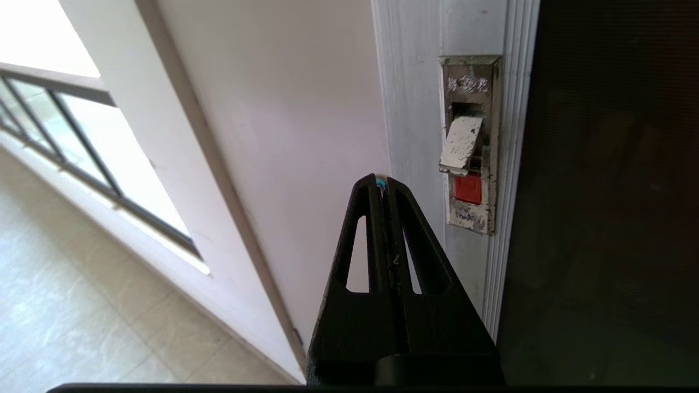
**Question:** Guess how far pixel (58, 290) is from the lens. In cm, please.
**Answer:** 224.4 cm

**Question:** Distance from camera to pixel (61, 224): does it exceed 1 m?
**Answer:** yep

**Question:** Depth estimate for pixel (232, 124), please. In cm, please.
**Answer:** 73.1 cm

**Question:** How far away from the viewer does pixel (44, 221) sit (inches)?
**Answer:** 115.3 in

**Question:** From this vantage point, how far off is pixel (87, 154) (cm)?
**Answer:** 201.7 cm

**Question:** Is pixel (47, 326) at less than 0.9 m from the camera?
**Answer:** nope

